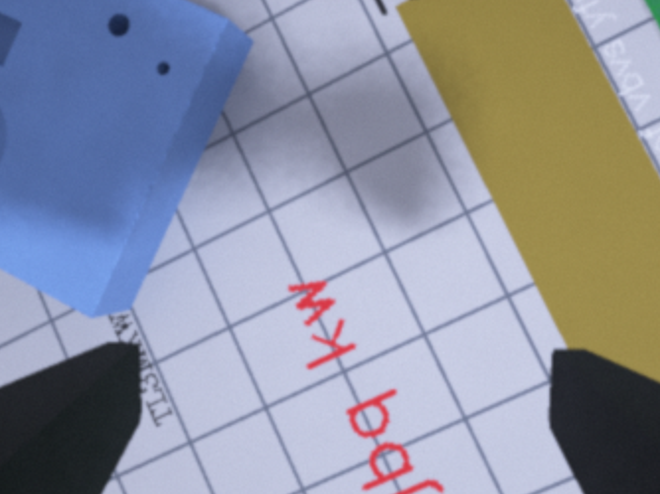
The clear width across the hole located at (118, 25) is 0.8 centimetres.
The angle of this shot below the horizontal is 79°.
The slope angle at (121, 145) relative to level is 0°.
